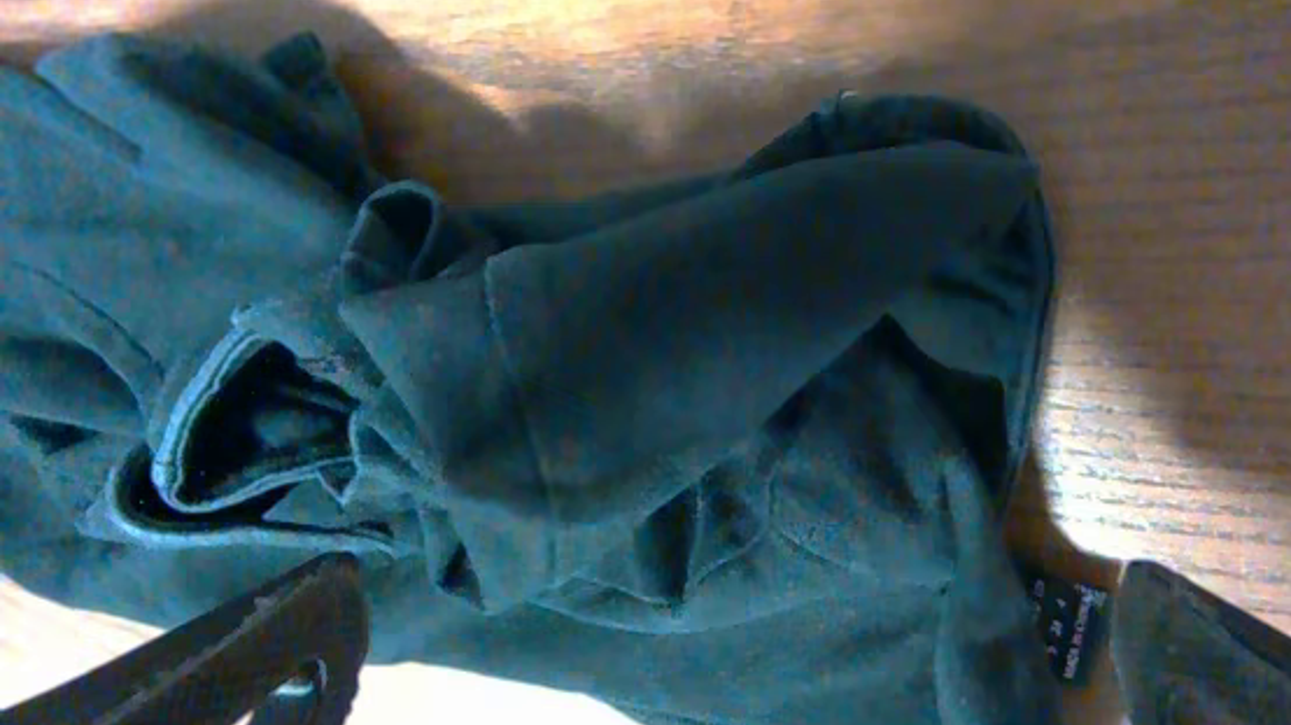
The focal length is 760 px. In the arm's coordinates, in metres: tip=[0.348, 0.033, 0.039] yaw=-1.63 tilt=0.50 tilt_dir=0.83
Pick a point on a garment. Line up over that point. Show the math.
Garment: at (639, 411)
Where the gripper would land: (813, 533)
Gap right in the picture ≈ -0.020 m
Gap up in the picture ≈ 0.022 m
Picture right, in the arm's axes = (cos(yaw), sin(yaw)) = (cos(-1.63), sin(-1.63)) = (-0.059, -0.998)
Picture up, in the arm's axes = (-sin(yaw), cos(yaw)) = (0.998, -0.059)
Move = gap right × picture right + gap up × picture up = -0.020 × (-0.059, -0.998) + 0.022 × (0.998, -0.059) = (0.023, 0.019) m
Target = tip + move = (0.348, 0.033) + (0.023, 0.019) = (0.371, 0.052) m
Distance to move = √(0.023² + 0.019²) = 0.030 m
Lined up before moving (within 0.02 m)? 0.030 ≥ 0.02, so no
